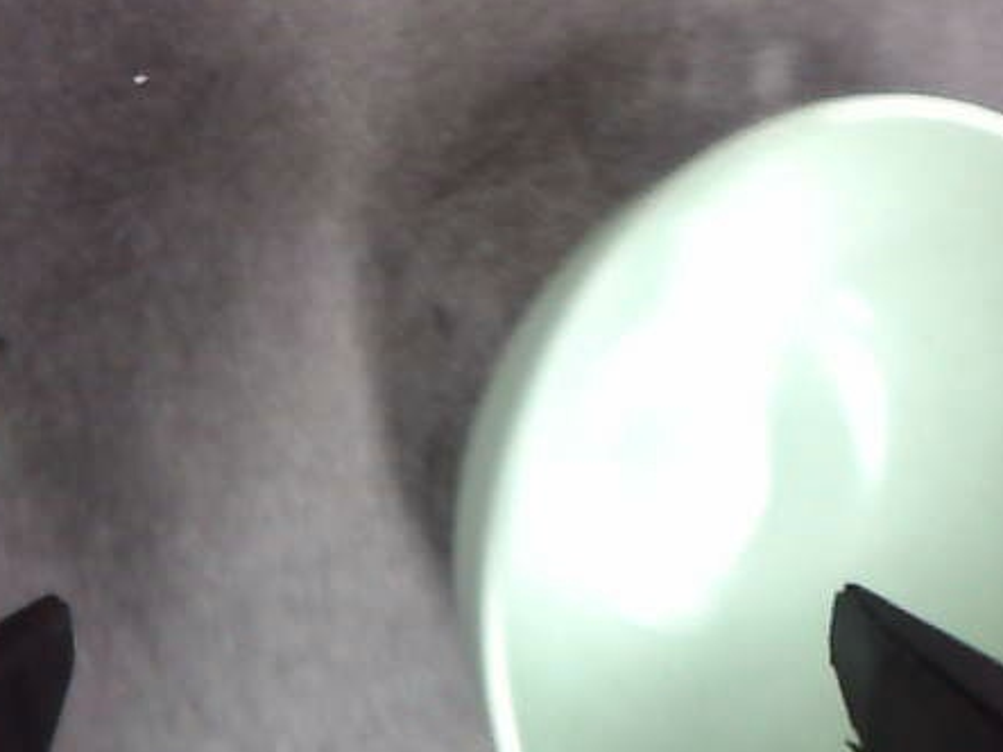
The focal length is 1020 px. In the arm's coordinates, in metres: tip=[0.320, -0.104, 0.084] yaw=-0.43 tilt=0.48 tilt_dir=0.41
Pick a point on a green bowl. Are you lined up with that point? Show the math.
Green bowl: pixel (859, 354)
Going straight down, the gripper lands at: (347, 540)
Gap right in the image ≈ 0.106 m
Gap up in the image ≈ 0.032 m
Image right, in the arm's axes = (cos(yaw), sin(yaw)) = (cos(-0.43), sin(-0.43)) = (0.909, -0.417)
Image up, in the arm's axes = (-sin(yaw), cos(yaw)) = (0.417, 0.909)
Move = gap right * image right + gap up * image up = 0.106 * (0.909, -0.417) + 0.032 * (0.417, 0.909) = (0.110, -0.015) m
Goal = tip + move = (0.320, -0.104) + (0.110, -0.015) = (0.430, -0.119) m
Length of the move = sqrt(0.110^2 + (-0.015)^2) = 0.111 m
Lined up (within 0.02 m)? 0.111 >= 0.02, so no
